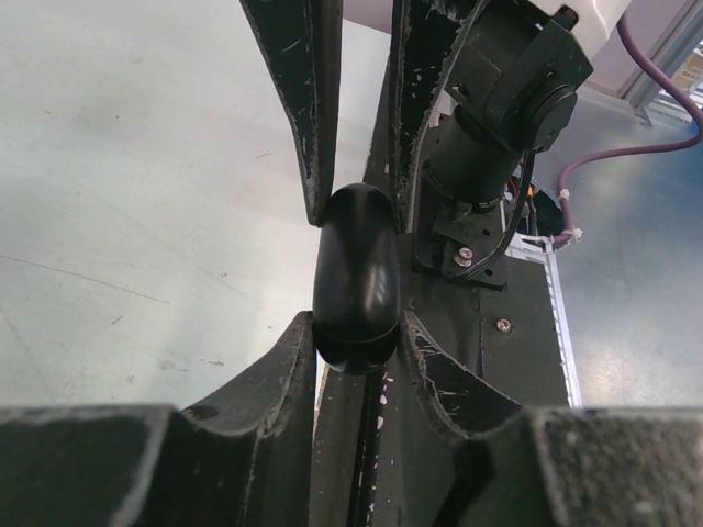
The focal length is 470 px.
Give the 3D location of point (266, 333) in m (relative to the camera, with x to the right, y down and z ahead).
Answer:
(-0.049, 0.040, 0.273)

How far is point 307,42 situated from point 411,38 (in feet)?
0.08

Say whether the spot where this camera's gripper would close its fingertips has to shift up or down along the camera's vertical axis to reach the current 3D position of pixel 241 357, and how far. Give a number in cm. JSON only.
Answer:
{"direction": "down", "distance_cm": 3.3}

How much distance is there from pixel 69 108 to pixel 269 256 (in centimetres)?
19.1

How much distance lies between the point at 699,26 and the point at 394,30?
62.7 centimetres

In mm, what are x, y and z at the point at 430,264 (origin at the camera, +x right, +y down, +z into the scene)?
(54, 0, 320)

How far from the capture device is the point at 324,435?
0.24 metres

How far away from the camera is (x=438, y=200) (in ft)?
1.19

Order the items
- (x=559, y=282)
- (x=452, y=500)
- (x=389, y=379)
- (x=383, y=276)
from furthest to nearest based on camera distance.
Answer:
1. (x=559, y=282)
2. (x=389, y=379)
3. (x=383, y=276)
4. (x=452, y=500)

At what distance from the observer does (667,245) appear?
42.1cm

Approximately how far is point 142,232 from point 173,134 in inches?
3.93

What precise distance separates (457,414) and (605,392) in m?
0.28

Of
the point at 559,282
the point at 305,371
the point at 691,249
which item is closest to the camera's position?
the point at 305,371

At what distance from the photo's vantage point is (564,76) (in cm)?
26.6

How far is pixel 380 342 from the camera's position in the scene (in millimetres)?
121

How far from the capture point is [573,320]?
1.090ft

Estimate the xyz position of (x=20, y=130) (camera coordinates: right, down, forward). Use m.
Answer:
(-0.223, -0.090, 0.324)

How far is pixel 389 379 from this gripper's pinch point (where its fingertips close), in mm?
130

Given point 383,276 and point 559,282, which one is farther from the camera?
point 559,282

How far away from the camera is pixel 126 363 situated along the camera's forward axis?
242mm

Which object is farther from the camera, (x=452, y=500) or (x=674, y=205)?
(x=674, y=205)

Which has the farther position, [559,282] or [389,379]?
[559,282]

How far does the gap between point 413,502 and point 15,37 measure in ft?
1.51

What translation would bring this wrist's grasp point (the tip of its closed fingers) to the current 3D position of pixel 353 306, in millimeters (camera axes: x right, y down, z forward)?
(-3, -7, -30)

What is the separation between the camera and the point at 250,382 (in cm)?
9.0

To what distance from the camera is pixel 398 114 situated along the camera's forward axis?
0.400 feet

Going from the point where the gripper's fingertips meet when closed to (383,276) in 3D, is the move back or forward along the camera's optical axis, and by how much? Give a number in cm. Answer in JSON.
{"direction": "back", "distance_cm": 2.4}
